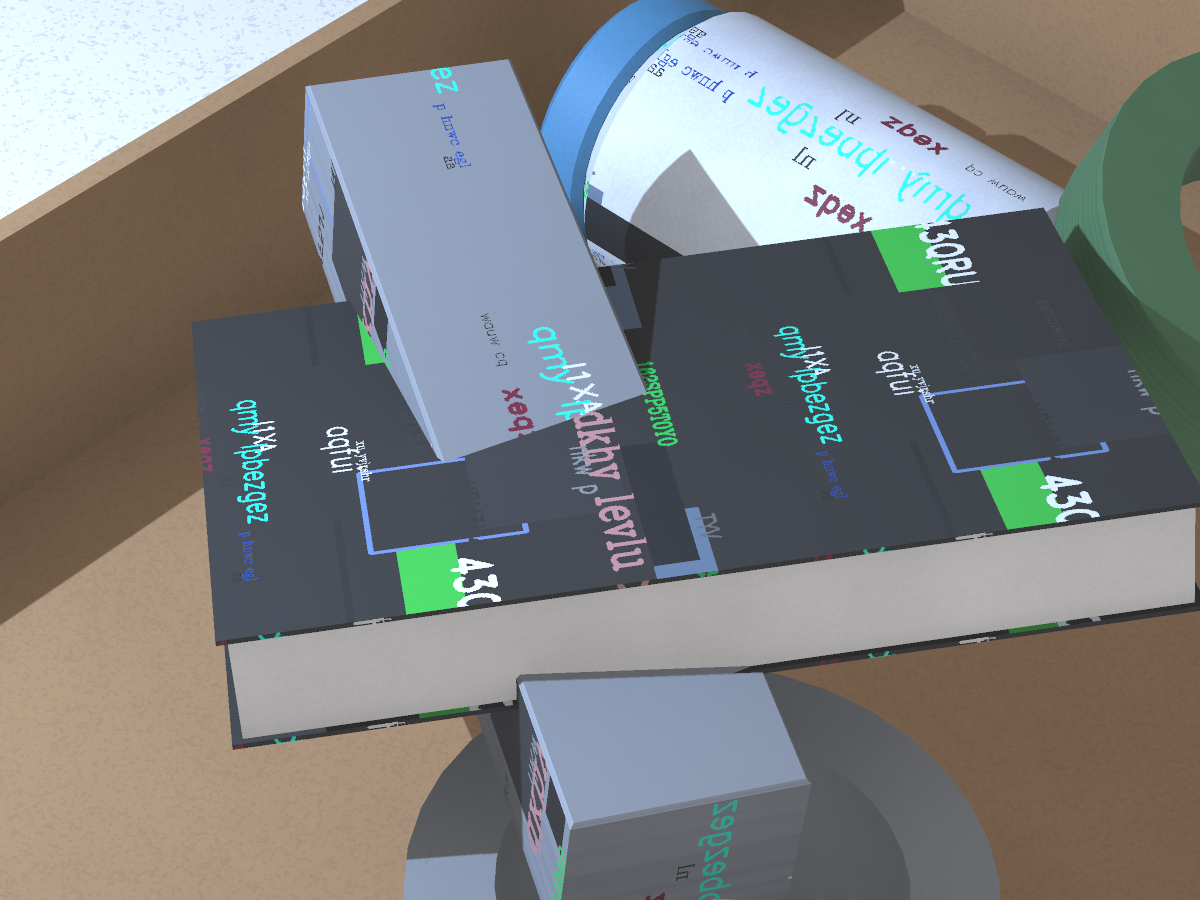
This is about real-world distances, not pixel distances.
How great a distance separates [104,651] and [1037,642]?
0.652 feet

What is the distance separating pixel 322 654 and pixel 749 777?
0.078m

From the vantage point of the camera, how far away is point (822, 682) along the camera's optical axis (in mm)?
741

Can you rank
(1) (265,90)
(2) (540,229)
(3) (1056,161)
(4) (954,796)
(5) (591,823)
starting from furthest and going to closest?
1. (3) (1056,161)
2. (1) (265,90)
3. (2) (540,229)
4. (4) (954,796)
5. (5) (591,823)

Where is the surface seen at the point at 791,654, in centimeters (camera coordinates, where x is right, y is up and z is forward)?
(3.4, -3.7, 63.2)

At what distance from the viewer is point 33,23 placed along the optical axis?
0.901 metres

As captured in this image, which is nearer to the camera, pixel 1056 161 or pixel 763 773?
pixel 763 773

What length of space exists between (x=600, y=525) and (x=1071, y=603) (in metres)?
0.086

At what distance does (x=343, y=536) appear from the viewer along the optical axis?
63.9 centimetres

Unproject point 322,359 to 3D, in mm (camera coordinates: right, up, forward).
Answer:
(-55, 18, 698)

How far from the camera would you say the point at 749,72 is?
2.560 ft

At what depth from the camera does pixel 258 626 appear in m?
0.615

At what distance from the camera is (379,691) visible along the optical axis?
624 mm

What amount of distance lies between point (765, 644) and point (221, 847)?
13.6 centimetres

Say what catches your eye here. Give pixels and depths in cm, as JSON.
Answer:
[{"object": "box", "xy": [502, 362], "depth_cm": 67.8}]

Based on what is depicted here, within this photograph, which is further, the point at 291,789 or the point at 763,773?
the point at 291,789

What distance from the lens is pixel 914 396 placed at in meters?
0.666

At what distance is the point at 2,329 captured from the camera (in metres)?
0.739
